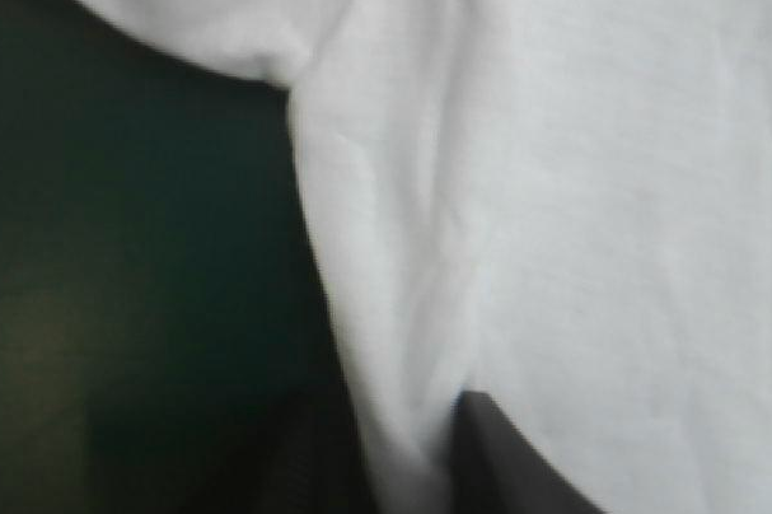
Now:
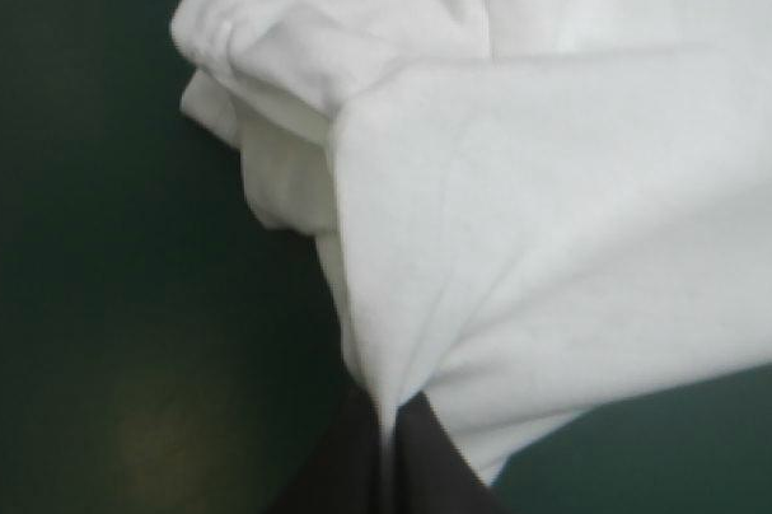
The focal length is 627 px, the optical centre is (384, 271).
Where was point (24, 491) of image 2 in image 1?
out of view
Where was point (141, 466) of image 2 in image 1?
out of view
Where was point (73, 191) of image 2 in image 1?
out of view
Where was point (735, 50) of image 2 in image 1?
out of view
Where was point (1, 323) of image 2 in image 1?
out of view
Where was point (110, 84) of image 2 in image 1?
out of view
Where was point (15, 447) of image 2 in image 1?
out of view
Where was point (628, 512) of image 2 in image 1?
out of view
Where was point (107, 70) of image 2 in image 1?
out of view
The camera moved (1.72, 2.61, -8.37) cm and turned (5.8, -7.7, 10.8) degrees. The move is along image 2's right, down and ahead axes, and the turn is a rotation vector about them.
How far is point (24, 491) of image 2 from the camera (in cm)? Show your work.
Same point in image 1: out of view, so can't triangulate
Depth ≈ 20.7 cm
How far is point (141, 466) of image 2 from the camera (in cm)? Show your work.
Same point in image 1: out of view, so can't triangulate
Depth ≈ 20.6 cm
